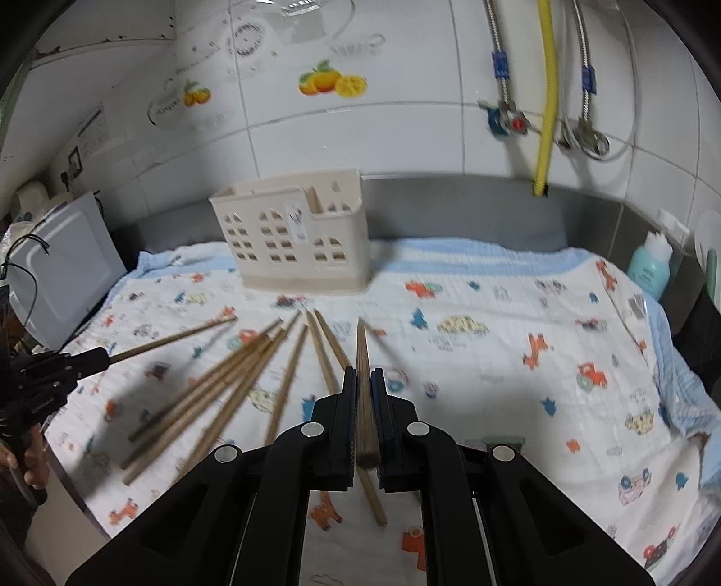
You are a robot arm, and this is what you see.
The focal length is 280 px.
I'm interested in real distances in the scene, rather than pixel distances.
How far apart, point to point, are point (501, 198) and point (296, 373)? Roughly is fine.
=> About 14 inches.
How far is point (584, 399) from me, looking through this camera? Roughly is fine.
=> Looks like 7 inches.
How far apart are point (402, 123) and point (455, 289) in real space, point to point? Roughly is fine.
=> Around 10 inches.
